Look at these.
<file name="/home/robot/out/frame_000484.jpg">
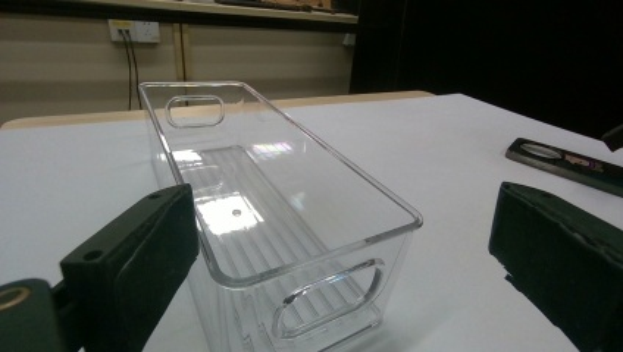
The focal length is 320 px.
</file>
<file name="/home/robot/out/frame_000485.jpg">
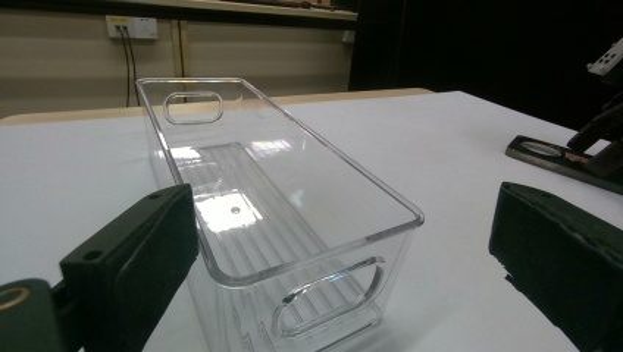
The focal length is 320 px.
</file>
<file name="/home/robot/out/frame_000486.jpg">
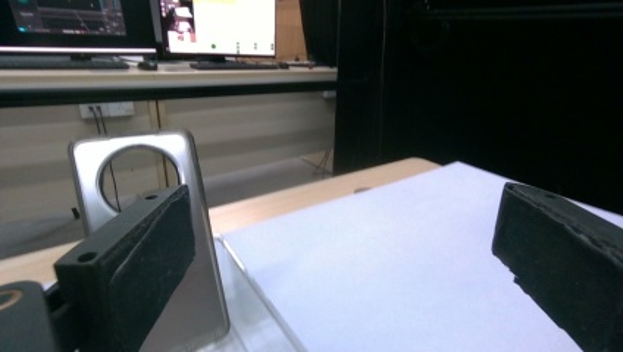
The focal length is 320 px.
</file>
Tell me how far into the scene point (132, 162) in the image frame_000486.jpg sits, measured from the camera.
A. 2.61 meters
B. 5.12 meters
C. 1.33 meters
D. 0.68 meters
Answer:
C.
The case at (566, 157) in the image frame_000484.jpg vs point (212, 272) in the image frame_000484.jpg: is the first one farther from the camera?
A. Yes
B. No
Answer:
A.
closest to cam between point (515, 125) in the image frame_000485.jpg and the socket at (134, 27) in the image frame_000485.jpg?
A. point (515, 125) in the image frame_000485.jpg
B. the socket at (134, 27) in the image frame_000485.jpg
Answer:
A.
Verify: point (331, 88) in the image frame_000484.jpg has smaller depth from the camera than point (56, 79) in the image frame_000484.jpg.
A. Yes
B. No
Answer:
B.
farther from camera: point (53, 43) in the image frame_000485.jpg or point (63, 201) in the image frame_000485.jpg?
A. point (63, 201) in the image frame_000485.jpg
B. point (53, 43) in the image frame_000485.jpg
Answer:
B.
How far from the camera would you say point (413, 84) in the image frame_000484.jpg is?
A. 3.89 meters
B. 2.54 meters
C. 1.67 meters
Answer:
C.
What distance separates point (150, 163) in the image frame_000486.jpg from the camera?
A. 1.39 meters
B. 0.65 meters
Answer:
A.
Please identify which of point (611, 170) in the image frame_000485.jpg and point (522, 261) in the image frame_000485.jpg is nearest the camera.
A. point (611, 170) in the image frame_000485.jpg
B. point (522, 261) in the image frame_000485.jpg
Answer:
B.
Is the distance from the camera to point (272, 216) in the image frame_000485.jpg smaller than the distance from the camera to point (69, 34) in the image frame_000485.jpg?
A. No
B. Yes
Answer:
B.
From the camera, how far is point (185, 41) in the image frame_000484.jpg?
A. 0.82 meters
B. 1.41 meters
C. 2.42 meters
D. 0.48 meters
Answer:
B.
